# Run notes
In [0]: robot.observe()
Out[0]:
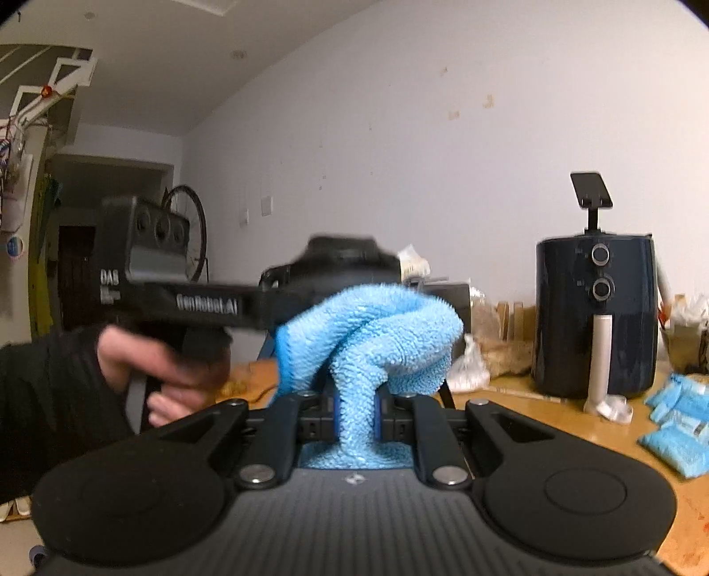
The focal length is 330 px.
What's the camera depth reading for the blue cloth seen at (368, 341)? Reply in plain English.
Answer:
About 10.8 centimetres from the camera.
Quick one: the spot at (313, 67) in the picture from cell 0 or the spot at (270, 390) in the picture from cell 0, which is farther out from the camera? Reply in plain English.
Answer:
The spot at (313, 67) in the picture from cell 0 is further.
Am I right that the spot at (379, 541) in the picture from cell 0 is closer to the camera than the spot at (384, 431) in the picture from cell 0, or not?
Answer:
yes
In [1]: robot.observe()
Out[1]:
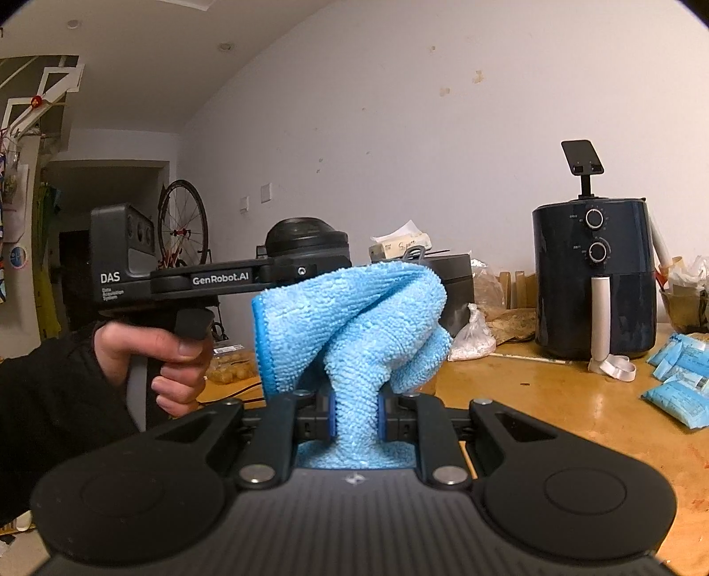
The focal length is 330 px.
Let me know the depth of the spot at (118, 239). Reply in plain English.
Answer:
Looks like 18.0 centimetres.
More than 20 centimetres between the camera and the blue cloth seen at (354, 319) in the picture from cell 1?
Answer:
no
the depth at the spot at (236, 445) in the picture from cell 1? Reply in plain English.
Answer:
Somewhere near 7.6 centimetres.
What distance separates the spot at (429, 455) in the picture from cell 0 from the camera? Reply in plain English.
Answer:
The camera is 6.2 centimetres from the spot at (429, 455) in the picture from cell 0.
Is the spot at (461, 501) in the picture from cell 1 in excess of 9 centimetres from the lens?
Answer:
no
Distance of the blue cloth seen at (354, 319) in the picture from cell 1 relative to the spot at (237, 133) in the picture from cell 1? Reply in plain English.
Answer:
That's roughly 207.5 centimetres.
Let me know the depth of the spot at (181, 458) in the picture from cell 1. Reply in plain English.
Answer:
It's roughly 5.5 centimetres from the lens.
